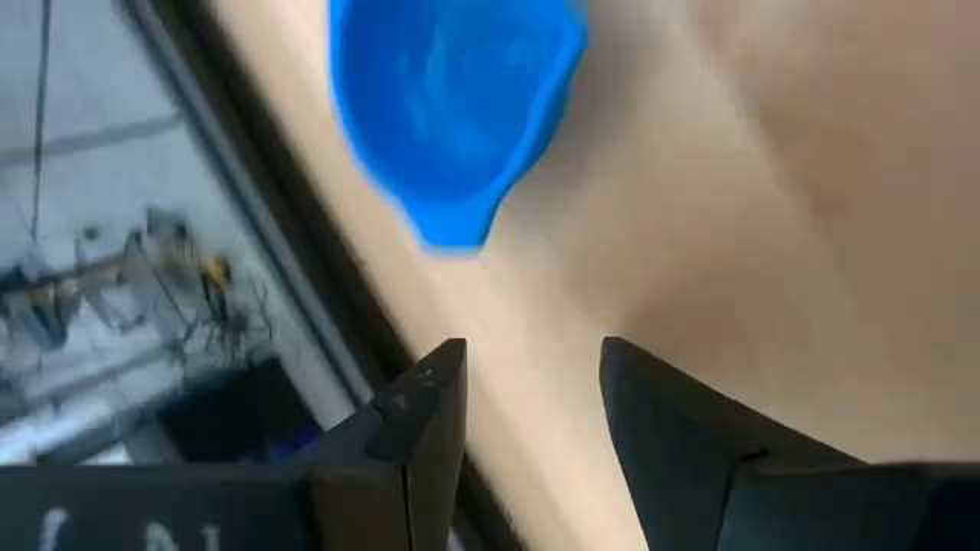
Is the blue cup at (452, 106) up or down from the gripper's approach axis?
up
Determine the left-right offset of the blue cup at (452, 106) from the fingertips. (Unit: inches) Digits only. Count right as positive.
-0.7
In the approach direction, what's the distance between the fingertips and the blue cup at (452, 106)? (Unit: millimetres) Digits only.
12
